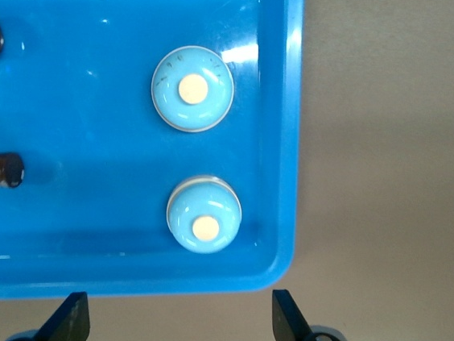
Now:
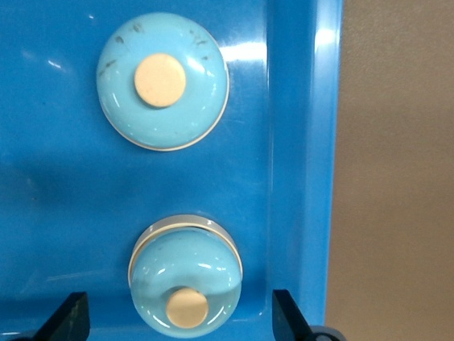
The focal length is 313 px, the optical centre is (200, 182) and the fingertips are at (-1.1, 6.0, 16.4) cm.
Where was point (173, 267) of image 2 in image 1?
[197, 203]
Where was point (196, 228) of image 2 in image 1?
[211, 182]
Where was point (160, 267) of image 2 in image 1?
[189, 203]
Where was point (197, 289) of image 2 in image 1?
[212, 216]
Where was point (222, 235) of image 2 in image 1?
[228, 188]
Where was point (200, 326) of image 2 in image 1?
[213, 241]
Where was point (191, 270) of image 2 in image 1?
[208, 205]
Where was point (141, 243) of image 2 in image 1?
[176, 191]
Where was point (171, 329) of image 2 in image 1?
[194, 242]
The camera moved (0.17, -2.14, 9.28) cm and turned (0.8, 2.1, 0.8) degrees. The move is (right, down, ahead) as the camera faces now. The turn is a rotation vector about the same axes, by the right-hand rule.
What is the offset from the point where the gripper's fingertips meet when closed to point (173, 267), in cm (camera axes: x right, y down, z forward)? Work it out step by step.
Match in image 1: (197, 203)
Lens distortion: small
Corrected for the turn = (197, 203) rotated by (-0.8, -2.1, -0.8) degrees = (186, 208)
Shift in y = 208 - 267 = -59 px
Pixels from centre = 208 - 182 = 26 px
Depth = (focal length × move down - pixels from centre × move ahead) / shift = (313 × (-2.14) - 26 × 9.28) / (-59) = (-669.82 - 241.28) / (-59) = -911.1 / (-59) = 15.4 cm
Right of the camera = (x - centre x) × depth / focal length = (173 - 200) × 15.4 / 313 = -1.3 cm
Down from the camera = (y - centre y) × depth / focal length = (267 - 182) × 15.4 / 313 = 4.2 cm
From the fingertips = (right, down, depth) - fingertips = (-1.3, 4.2, 15.4) - (-1.1, 6.0, 16.4) = (-0.2, -1.8, -1.0) cm
Would closing now pinch that exact spot? no
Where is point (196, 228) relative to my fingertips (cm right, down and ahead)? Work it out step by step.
Match in image 1: (211, 182)
Lens distortion: small
Corrected for the turn = (211, 182) rotated by (-0.8, -2.1, -0.8) degrees = (200, 186)
Shift in y = 186 - 228 = -42 px
Pixels from centre = 186 - 182 = 4 px
Depth = (focal length × move down - pixels from centre × move ahead) / shift = (313 × (-2.14) - 4 × 9.28) / (-42) = (-669.82 - 37.12) / (-42) = -706.94 / (-42) = 16.8 cm
Right of the camera = (x - centre x) × depth / focal length = (196 - 200) × 16.8 / 313 = -0.2 cm
Down from the camera = (y - centre y) × depth / focal length = (228 - 182) × 16.8 / 313 = 2.5 cm
From the fingertips = (right, down, depth) - fingertips = (-0.2, 2.5, 16.8) - (-1.1, 6.0, 16.4) = (0.9, -3.5, 0.4) cm
Would closing now pinch that exact spot? no
